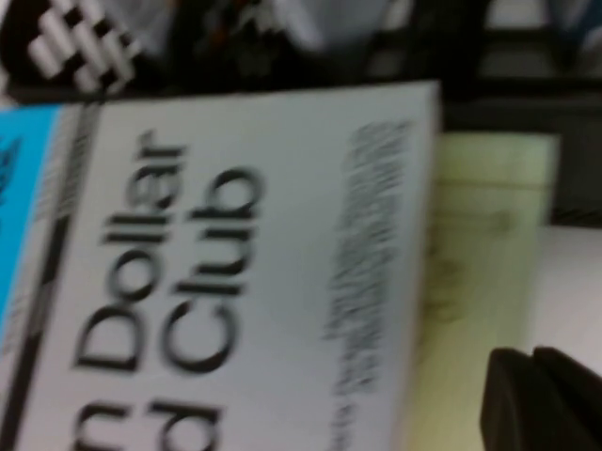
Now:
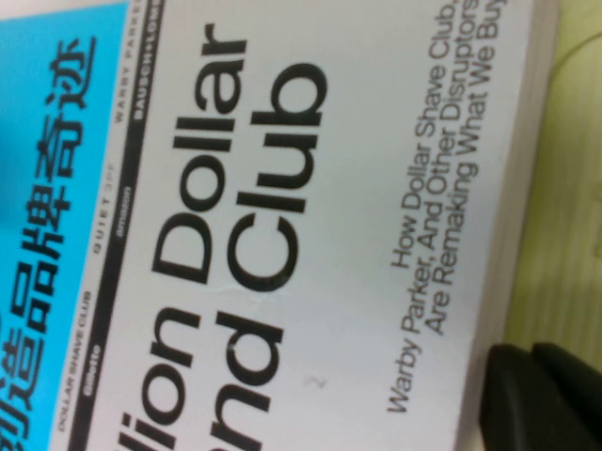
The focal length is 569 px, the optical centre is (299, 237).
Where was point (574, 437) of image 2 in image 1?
on the gripper
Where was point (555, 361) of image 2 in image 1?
on the gripper
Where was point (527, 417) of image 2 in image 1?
on the gripper
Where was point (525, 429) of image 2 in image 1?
on the gripper
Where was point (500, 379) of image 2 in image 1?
on the gripper
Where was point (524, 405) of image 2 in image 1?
on the gripper
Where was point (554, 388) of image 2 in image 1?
on the gripper
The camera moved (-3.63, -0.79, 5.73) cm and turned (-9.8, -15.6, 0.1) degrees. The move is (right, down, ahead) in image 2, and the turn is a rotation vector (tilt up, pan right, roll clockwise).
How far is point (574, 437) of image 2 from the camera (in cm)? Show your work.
In image 1: it moves with the camera, so can't triangulate
Depth by eye ≈ 8.1 cm
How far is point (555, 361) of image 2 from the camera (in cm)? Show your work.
In image 1: it moves with the camera, so can't triangulate
Depth by eye ≈ 10.6 cm
